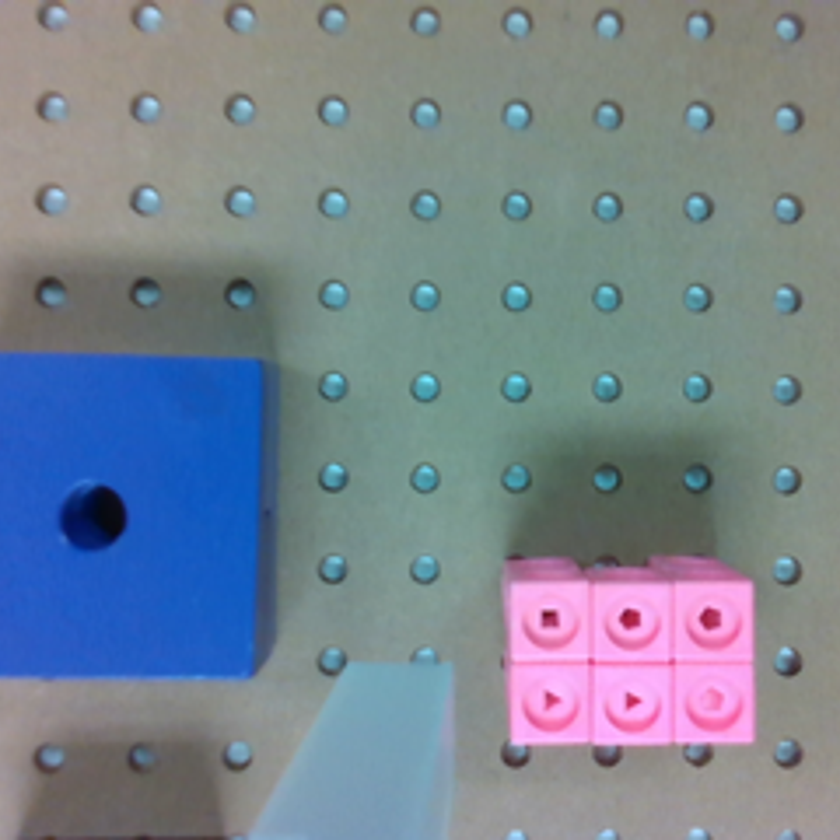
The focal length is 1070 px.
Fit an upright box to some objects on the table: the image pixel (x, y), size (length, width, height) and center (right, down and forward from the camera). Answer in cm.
1. pink cube block: [547, 607]; [2.1, 2.1, 4.1]; [3.2, 4.7, 27.8] cm
2. pink cube block: [712, 603]; [2.1, 2.1, 4.1]; [7.2, 4.7, 27.7] cm

